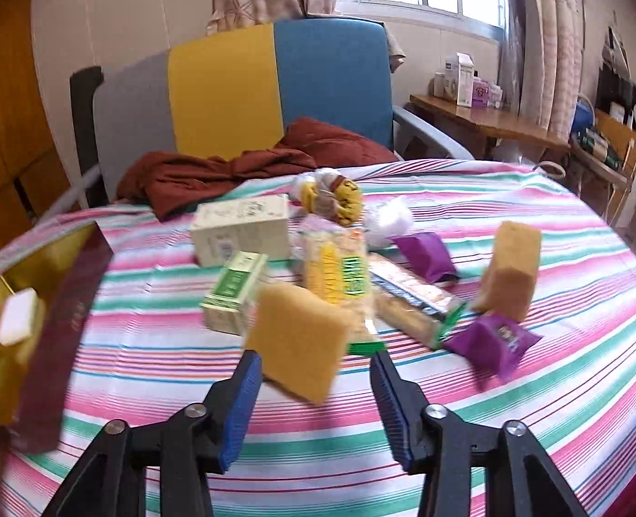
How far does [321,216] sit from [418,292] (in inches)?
5.04

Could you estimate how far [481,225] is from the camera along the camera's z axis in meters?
0.32

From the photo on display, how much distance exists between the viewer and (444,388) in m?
0.17

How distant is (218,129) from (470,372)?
0.95 m

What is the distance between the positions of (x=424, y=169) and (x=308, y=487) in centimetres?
43.7

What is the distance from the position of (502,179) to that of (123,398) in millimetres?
608

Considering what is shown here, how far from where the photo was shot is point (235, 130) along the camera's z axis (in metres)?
0.85

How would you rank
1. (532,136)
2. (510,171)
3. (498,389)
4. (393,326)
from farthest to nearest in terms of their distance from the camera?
(532,136)
(510,171)
(393,326)
(498,389)

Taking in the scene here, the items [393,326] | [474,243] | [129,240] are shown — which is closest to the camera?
[393,326]

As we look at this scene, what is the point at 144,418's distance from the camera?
0.498ft

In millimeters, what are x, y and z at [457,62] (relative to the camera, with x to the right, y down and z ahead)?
(545, -782, 811)

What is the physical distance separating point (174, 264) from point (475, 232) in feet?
1.18

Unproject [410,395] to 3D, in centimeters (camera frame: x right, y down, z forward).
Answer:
(3.1, 4.5, 8.2)

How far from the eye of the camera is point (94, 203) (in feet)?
3.03

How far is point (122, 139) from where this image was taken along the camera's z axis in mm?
810

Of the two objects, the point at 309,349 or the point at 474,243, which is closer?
the point at 309,349

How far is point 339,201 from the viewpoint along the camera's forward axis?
0.29 meters

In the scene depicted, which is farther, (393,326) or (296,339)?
(393,326)

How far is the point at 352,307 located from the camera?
8.02 inches

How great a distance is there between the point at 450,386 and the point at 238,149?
0.92m

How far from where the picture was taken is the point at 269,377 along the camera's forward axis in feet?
0.56

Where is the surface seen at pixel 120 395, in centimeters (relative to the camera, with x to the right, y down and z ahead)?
(-15.7, 10.5, 16.3)

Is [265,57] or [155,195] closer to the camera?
[155,195]
